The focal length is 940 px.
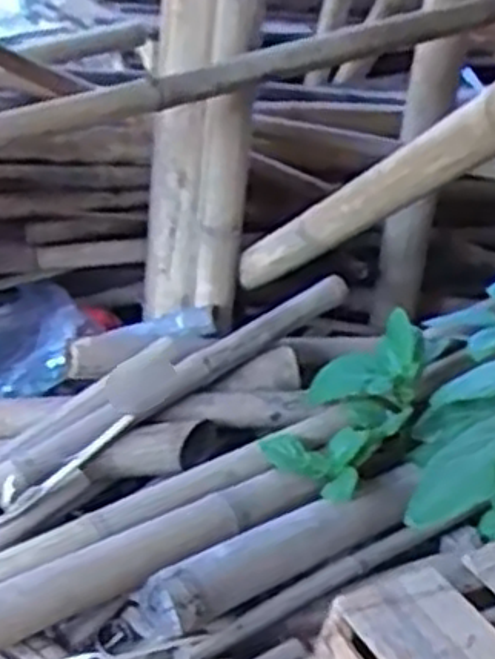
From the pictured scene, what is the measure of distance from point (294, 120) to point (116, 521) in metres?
0.89

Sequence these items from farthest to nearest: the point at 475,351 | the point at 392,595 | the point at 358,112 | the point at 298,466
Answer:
the point at 358,112
the point at 475,351
the point at 298,466
the point at 392,595

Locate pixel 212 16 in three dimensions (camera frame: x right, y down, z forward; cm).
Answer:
(-4.9, -44.8, 144.7)

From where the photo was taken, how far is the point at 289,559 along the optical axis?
1.13m

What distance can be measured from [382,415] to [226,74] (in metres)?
0.52

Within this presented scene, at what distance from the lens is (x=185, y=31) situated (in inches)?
58.04

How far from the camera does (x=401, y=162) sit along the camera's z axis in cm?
109.5

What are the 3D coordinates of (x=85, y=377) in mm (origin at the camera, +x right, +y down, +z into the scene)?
(-241, 73, 1411)

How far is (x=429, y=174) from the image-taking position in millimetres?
1087

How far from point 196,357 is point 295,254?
0.21 m

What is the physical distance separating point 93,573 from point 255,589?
0.20 meters

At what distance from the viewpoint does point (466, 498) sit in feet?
3.78

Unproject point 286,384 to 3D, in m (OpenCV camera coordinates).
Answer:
(0.060, 0.085, 1.438)

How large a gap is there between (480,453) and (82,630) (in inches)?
20.71

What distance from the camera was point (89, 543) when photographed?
1.11 meters

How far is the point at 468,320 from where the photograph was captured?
1.46 meters

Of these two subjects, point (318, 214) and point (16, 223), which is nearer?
point (318, 214)

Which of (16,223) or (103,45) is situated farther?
(103,45)

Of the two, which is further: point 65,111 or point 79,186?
point 79,186

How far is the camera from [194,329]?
148.4cm

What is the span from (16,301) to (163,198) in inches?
14.48

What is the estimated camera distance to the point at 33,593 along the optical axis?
1.00 metres

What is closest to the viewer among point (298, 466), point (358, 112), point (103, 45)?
point (298, 466)
